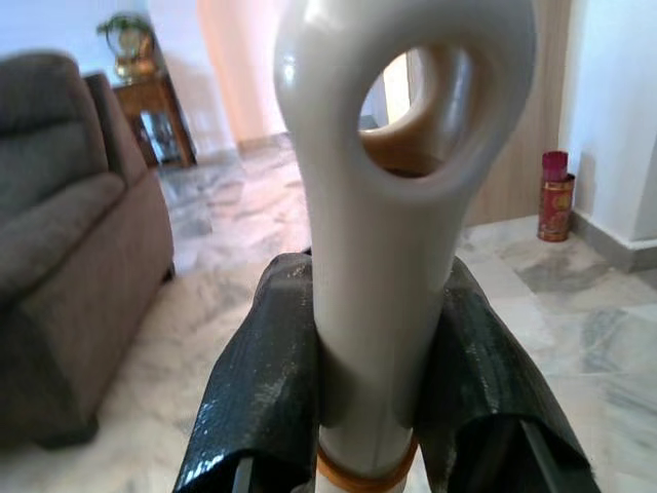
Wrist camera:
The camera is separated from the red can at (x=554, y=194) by 141.0 cm.
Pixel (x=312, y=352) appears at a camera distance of 6.4 cm.
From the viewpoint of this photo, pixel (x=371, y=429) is 7.4 cm away.
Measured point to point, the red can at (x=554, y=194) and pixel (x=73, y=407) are 153.8 cm apart.
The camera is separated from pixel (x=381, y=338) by 6.4 cm.
